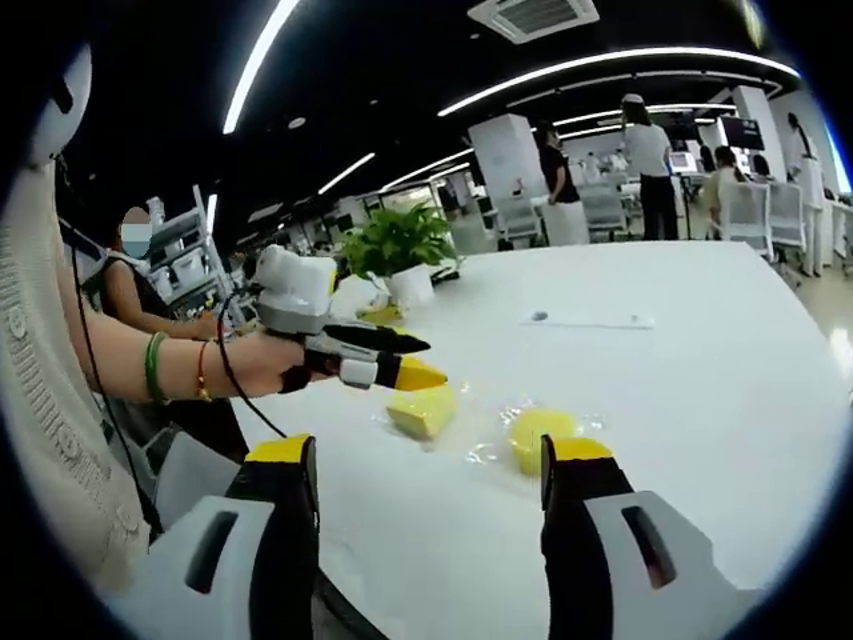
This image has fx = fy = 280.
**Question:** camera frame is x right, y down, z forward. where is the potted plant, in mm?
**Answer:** (-92, -189, 763)

